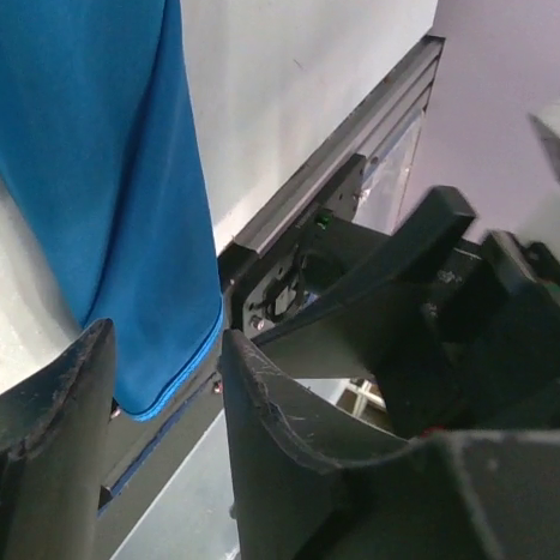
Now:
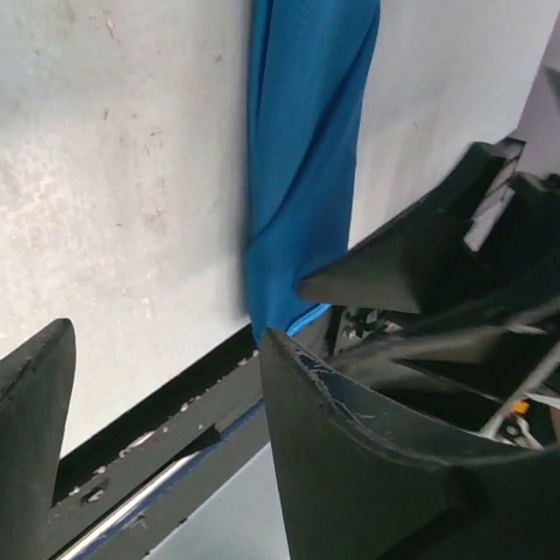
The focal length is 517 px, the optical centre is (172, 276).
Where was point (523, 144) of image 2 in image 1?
[442, 40]
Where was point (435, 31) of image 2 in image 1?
out of view
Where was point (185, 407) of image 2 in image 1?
hidden
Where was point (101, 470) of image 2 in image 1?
out of view
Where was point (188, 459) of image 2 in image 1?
hidden
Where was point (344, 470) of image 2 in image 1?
on the gripper
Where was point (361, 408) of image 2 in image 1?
on the gripper
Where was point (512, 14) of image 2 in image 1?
out of view
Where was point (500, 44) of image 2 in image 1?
out of view
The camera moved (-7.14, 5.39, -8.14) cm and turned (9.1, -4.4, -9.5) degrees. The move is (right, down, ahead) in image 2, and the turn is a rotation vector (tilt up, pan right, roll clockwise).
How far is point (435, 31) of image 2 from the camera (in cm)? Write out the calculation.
Same point in image 1: out of view, so can't triangulate
Depth: about 34.4 cm
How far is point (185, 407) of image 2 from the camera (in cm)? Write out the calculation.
Same point in image 1: hidden, so can't triangulate
Depth: about 31.6 cm
